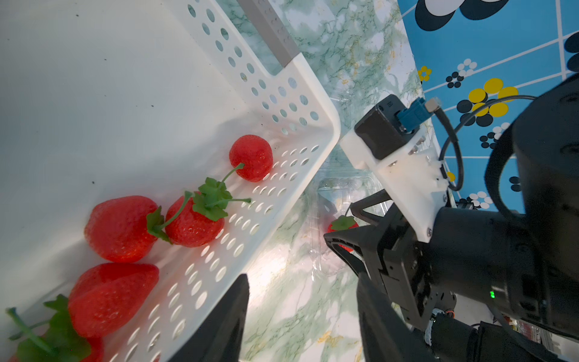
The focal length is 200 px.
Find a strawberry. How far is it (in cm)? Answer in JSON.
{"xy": [111, 290], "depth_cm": 12.0}
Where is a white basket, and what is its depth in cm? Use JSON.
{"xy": [119, 122], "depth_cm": 14.9}
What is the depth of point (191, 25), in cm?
17.2
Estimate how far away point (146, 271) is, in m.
0.137
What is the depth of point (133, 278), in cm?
12.8
